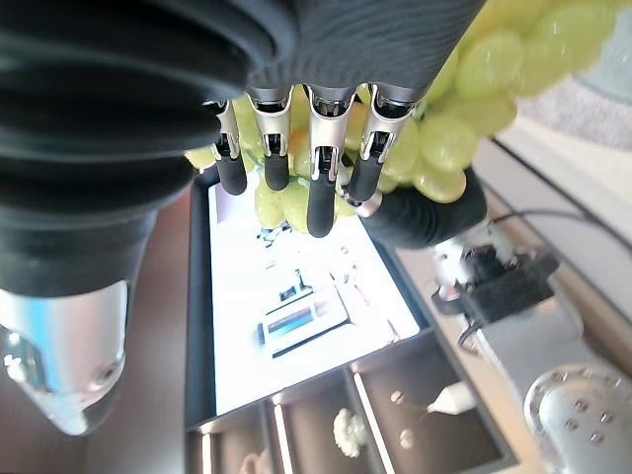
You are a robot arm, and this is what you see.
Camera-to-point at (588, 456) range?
approximately 198 mm
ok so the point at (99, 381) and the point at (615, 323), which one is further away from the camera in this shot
the point at (615, 323)
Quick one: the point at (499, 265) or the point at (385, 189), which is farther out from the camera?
the point at (499, 265)
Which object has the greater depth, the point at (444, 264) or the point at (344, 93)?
the point at (444, 264)
